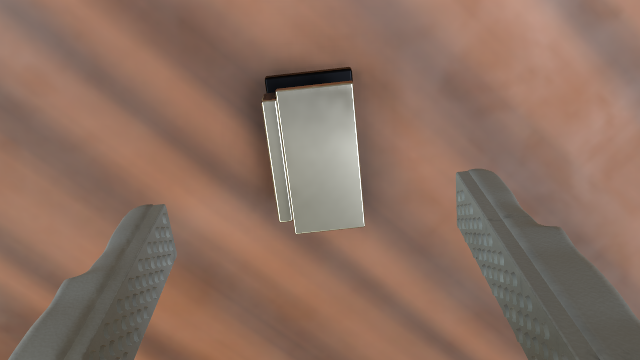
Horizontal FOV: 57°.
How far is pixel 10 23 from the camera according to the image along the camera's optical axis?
0.222 meters

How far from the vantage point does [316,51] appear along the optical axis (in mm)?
228

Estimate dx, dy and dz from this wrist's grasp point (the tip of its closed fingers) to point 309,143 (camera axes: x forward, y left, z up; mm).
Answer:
(50, 2, 23)

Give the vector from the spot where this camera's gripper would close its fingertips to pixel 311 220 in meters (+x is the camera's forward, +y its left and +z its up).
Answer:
(0.062, 0.001, -0.006)

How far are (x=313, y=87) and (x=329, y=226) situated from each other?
0.055m

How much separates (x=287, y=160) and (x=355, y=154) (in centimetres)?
2.5

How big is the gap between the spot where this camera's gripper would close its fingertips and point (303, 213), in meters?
0.061

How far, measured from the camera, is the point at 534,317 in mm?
108

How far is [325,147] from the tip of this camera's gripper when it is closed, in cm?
5.5

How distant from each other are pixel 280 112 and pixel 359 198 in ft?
0.148

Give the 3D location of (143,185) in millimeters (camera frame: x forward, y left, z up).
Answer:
(248, 74, -2)

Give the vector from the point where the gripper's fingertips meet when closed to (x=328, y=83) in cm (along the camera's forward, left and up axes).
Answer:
(4.4, -0.5, 4.4)

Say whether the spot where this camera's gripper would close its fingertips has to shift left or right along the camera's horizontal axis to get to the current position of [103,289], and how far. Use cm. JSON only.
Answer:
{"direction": "left", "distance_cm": 4.4}

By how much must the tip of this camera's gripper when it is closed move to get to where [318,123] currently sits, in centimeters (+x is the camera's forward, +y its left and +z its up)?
(4.7, -0.1, 3.0)

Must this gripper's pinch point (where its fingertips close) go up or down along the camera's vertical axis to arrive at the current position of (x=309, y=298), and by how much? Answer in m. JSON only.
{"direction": "down", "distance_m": 0.045}

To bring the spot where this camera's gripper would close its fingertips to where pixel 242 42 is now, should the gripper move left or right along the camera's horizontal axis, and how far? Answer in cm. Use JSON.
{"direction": "left", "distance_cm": 2.8}

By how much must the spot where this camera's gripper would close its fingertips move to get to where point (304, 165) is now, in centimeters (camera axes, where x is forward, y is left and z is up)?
(5.3, 0.4, 1.5)

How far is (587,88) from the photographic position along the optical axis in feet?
0.775

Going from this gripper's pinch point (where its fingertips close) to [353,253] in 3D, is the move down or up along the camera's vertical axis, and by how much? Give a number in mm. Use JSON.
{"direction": "down", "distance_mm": 23}

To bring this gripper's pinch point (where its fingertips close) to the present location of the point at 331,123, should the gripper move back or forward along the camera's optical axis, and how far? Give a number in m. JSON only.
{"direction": "forward", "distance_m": 0.047}
